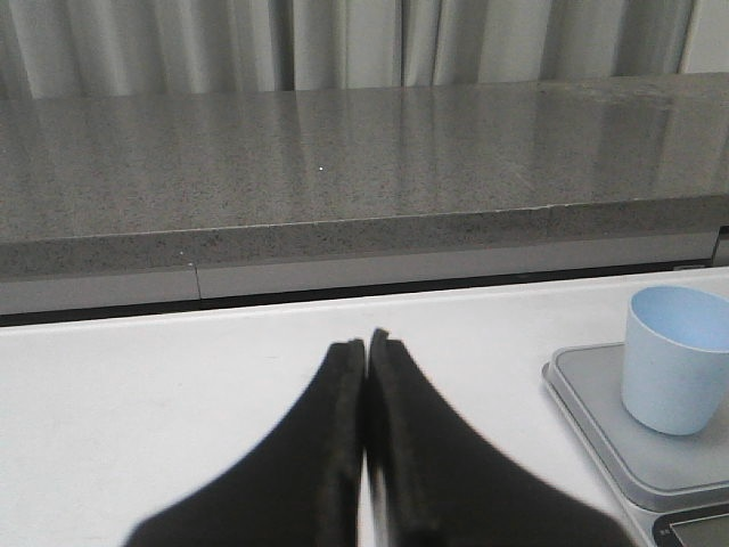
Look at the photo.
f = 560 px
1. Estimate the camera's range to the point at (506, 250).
61.9 cm
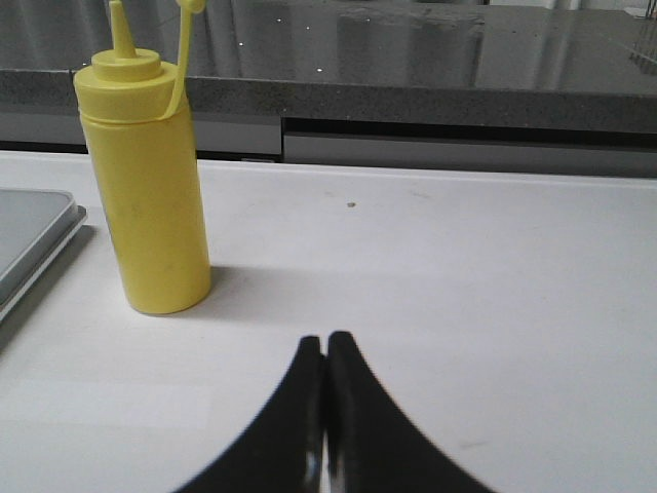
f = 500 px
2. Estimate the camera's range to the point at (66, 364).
32.2 cm
